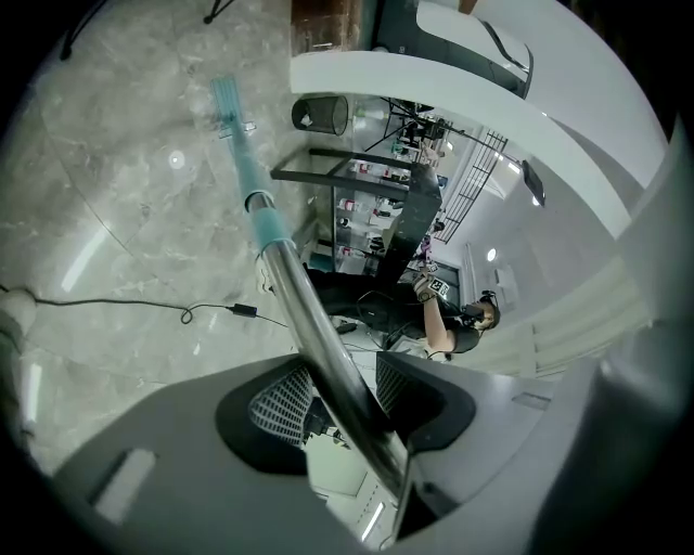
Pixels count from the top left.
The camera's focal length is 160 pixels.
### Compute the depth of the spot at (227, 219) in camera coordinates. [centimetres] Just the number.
61.1

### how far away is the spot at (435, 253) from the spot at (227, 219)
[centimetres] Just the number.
866.9

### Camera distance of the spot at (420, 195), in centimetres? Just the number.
60.7

